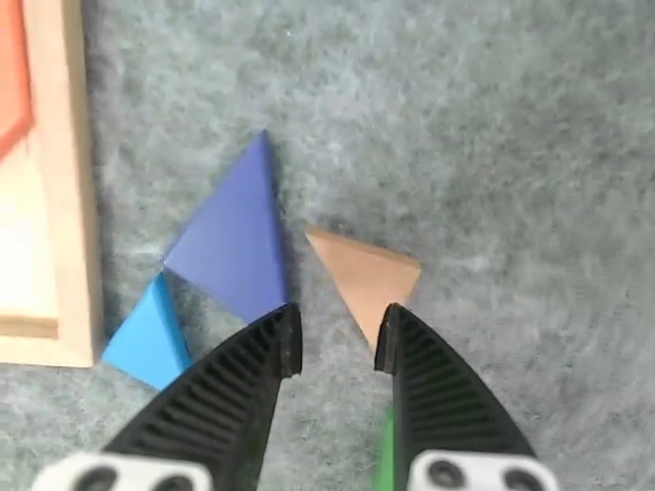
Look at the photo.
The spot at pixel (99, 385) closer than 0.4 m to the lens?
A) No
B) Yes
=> B) Yes
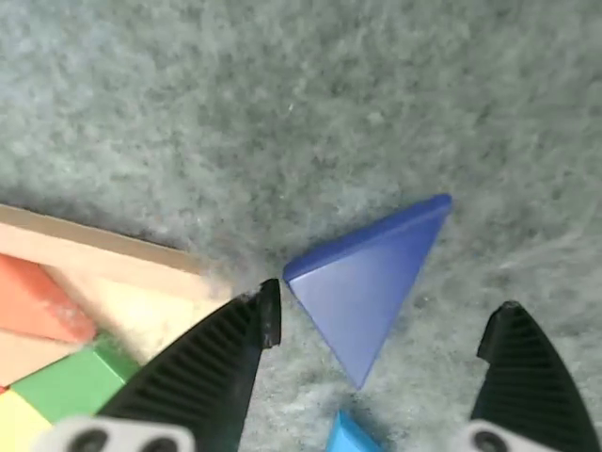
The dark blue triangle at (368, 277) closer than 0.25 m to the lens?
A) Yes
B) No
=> A) Yes
